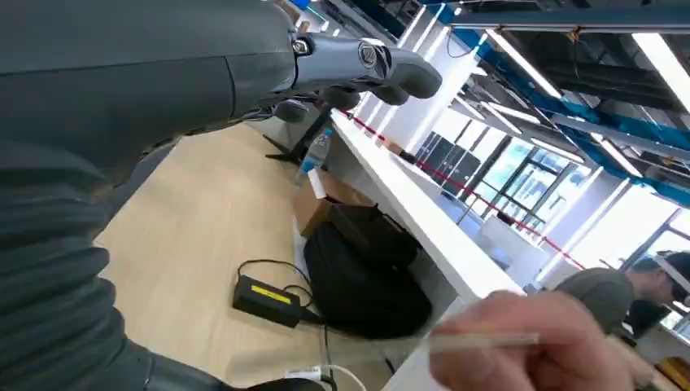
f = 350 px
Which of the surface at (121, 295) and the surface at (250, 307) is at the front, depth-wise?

The surface at (121, 295)

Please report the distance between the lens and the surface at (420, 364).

43.1 centimeters

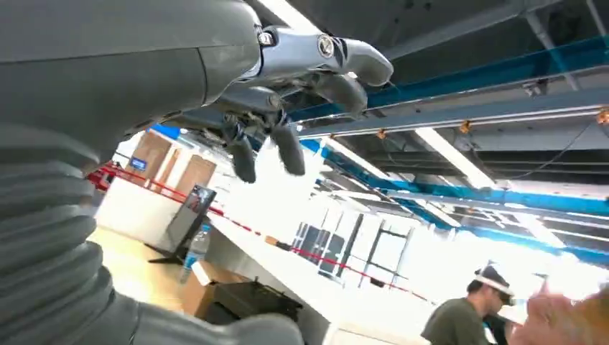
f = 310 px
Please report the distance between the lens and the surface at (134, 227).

151.1 centimeters

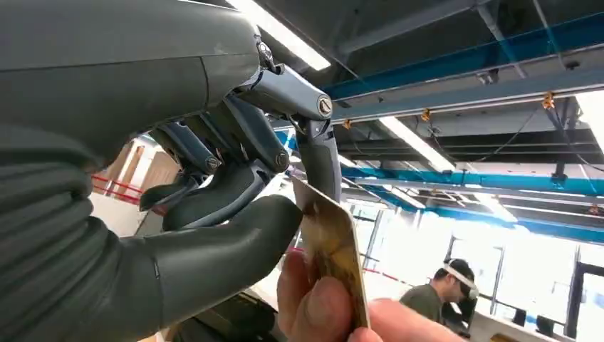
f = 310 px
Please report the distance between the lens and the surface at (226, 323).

62.7 centimeters

